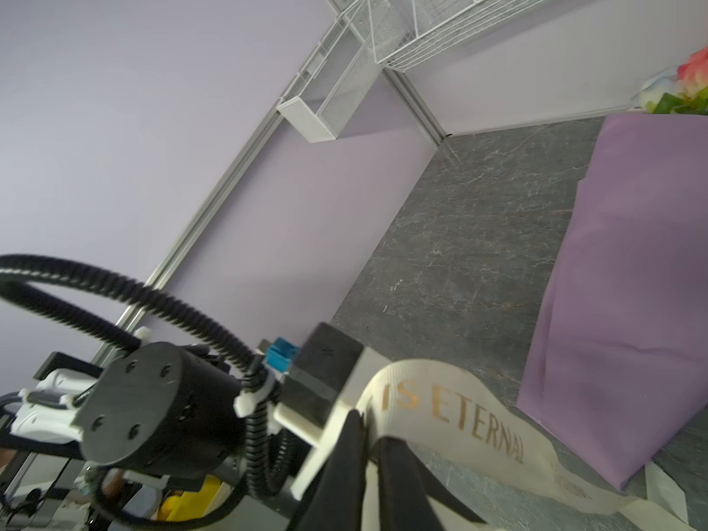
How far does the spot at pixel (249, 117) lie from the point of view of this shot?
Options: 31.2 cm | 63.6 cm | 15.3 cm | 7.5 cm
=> 63.6 cm
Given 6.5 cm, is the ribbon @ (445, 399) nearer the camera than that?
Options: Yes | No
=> No
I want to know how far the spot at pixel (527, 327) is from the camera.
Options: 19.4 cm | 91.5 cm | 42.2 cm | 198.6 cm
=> 42.2 cm
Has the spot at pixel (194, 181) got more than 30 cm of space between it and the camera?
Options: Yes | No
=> Yes
